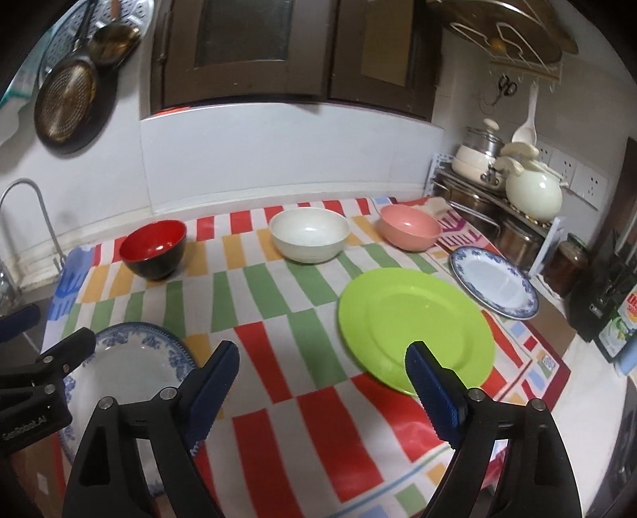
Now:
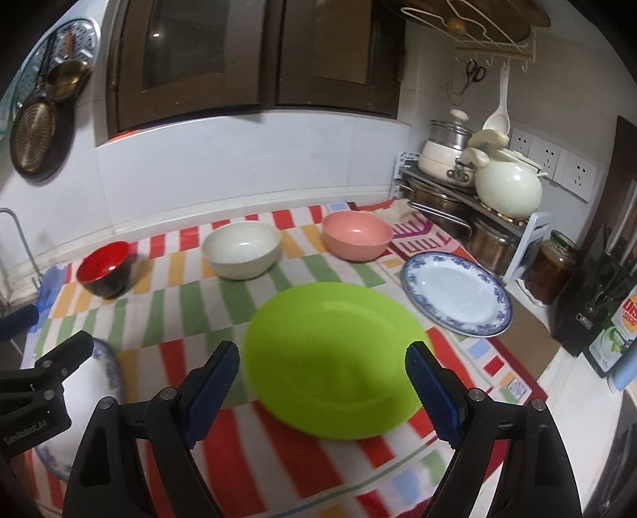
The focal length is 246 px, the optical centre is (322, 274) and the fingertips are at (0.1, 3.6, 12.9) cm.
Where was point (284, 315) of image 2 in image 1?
[366, 296]
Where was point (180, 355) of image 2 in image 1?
[262, 337]
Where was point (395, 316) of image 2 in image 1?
[456, 300]
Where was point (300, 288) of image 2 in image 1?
[372, 273]
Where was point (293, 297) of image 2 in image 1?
[370, 281]
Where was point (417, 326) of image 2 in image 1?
[474, 308]
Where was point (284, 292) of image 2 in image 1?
[360, 276]
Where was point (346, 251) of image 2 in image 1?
[403, 241]
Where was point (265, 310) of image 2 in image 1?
[346, 292]
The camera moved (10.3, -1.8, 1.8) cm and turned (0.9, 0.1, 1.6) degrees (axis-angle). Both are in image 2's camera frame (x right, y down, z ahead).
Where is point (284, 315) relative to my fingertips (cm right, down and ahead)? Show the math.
Same point in image 1: (366, 296)
Lens distortion: small
Corrected for the turn = (366, 296) rotated by (-0.9, -0.1, -1.6) degrees = (366, 299)
Shift in x = 366 - 284 = 82 px
Pixels from centre = 366 - 322 = 44 px
Depth = (focal length × move right - pixels from centre × move ahead) / shift = (246 × 10.3 - 44 × 1.8) / 82 = (2533.8 - 79.2) / 82 = 2454.6 / 82 = 29.9 cm
Right of the camera = (x - centre x) × depth / focal length = (284 - 322) × 29.9 / 246 = -4.6 cm
Down from the camera = (y - centre y) × depth / focal length = (315 - 274) × 29.9 / 246 = 5.0 cm
Offset = (right, down, depth) - fingertips = (-4.6, 5.0, 29.9) - (0.1, 3.6, 12.9) = (-4.7, 1.4, 17.0) cm
Between the fingers? no
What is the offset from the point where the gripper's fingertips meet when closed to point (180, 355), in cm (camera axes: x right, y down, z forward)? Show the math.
Same point in image 1: (262, 337)
Lens distortion: too large to triangulate
Depth ≈ 24.4 cm
Right of the camera ≈ -16.8 cm
Down from the camera ≈ 9.5 cm
Offset = (right, down, depth) - fingertips = (-16.8, 9.5, 24.4) - (0.1, 3.6, 12.9) = (-16.9, 5.9, 11.5) cm
Between the fingers? no
